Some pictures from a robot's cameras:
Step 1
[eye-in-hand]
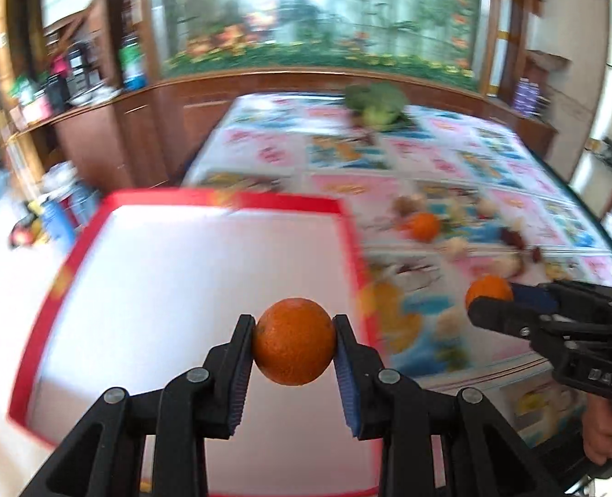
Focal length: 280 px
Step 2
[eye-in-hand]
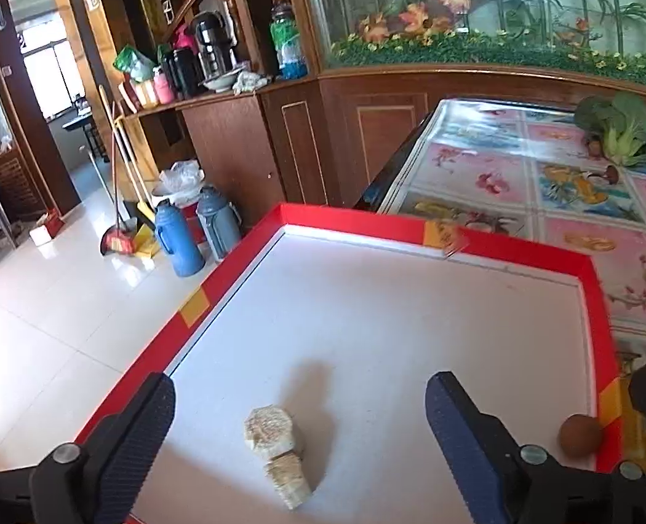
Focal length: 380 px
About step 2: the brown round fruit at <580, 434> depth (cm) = 14.0
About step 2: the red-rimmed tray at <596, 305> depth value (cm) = 20.3
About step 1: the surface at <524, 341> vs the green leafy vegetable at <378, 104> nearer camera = surface at <524, 341>
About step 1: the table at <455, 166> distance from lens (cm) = 43.3
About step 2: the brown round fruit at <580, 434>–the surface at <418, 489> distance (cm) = 8.6
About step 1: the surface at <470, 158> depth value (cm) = 47.2
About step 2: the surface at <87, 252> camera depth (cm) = 213.4
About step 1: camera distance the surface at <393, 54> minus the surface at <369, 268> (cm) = 89.0
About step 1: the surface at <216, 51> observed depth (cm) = 106.6
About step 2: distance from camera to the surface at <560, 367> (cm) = 19.2
